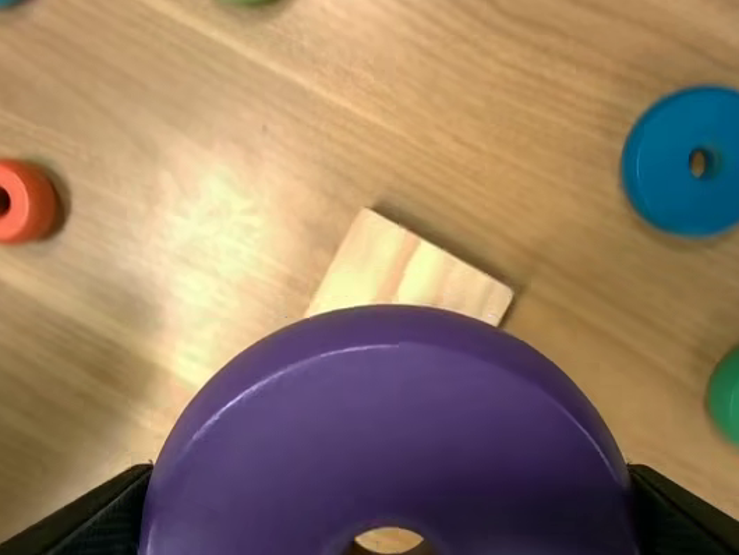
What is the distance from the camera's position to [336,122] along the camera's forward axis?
27.2cm

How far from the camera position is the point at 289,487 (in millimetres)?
75

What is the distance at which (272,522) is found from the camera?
0.076m

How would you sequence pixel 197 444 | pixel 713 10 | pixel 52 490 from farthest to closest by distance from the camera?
pixel 52 490
pixel 713 10
pixel 197 444

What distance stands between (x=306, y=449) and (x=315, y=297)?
0.633 ft

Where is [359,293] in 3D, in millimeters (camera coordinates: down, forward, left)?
(8, 262, 5)

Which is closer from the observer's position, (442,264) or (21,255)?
(442,264)

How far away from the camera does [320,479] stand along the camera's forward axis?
75 millimetres

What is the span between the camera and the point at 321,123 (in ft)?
0.895

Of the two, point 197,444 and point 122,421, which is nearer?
point 197,444

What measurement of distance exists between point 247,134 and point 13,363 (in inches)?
7.35

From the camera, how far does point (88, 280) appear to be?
0.974ft

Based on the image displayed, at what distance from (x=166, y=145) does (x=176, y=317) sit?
0.294 ft

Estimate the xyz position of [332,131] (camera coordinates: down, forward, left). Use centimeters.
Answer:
(-7.2, 27.3, 1.8)

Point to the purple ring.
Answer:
(392,451)

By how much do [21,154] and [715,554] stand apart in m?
0.336

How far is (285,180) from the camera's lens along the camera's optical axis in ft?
0.913

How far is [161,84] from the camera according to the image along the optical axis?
27.9 centimetres
